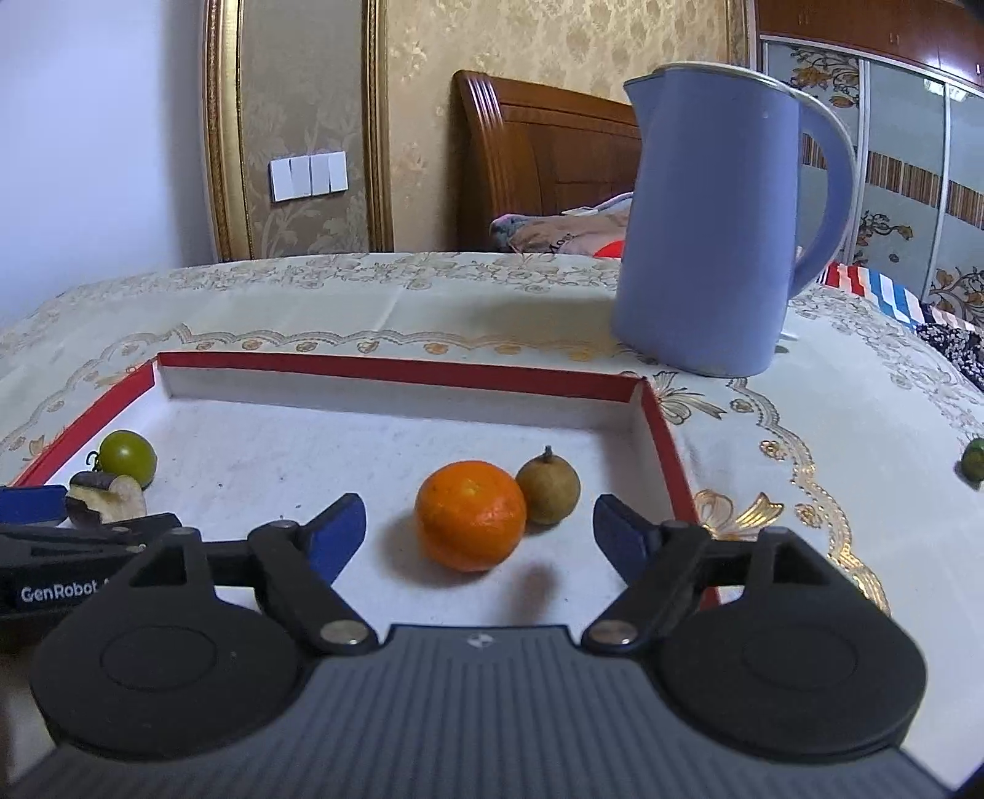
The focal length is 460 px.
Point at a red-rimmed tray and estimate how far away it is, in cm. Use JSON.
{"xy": [400, 370], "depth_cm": 25.2}
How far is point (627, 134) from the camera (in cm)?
142.6
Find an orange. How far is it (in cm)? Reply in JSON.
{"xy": [471, 515], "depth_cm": 15.9}
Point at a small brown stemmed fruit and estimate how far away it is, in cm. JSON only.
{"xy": [548, 493], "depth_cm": 18.5}
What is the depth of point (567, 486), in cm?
18.7
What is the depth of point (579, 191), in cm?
132.0
